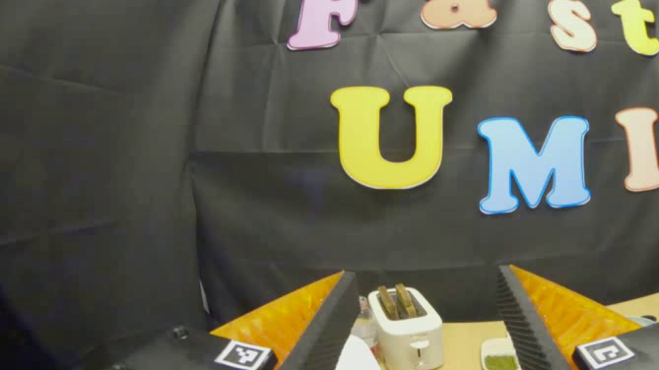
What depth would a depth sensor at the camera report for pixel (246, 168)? 103.2cm
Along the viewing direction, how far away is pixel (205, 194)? 108.6cm
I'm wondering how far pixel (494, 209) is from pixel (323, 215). 52.0cm
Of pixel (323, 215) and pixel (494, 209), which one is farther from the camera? pixel (323, 215)
